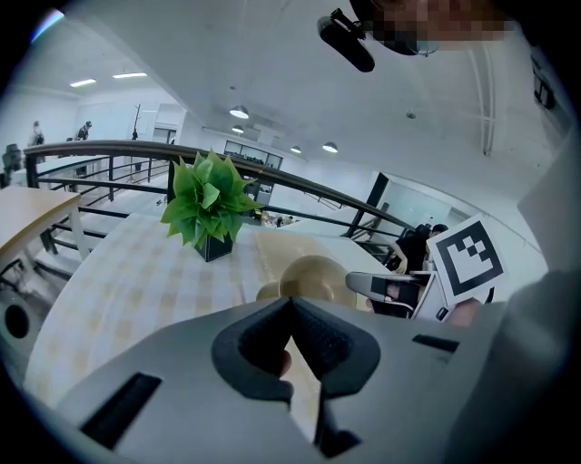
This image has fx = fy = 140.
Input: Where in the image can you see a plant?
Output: (x=209, y=199)
